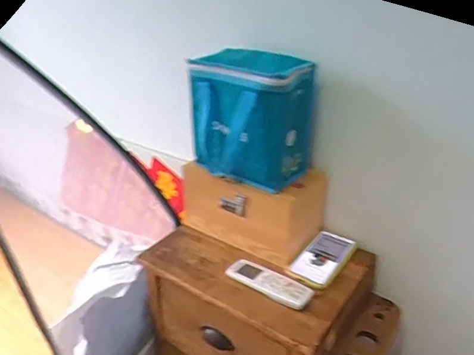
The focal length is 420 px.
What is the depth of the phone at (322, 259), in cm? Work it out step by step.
Edges: (342, 236), (306, 283)
Physical size across the view ≈ 11.6 cm
Size in pixels = sqrt((342 - 306)^2 + (283 - 236)^2) = 59 px
Depth = focal length * physical size / size in pixels = 420 * 11.6 / 59 = 82.6 cm
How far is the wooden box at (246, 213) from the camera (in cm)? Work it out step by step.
Edges: (184, 211), (325, 211)
Physical size across the view ≈ 29.9 cm
Size in pixels = 325 - 184 = 141 px
Depth = focal length * physical size / size in pixels = 420 * 29.9 / 141 = 89.1 cm
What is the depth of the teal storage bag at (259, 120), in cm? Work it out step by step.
Edges: (262, 50), (263, 190)
Physical size across the view ≈ 26.6 cm
Size in pixels = sqrt((263 - 262)^2 + (190 - 50)^2) = 140 px
Depth = focal length * physical size / size in pixels = 420 * 26.6 / 140 = 79.8 cm
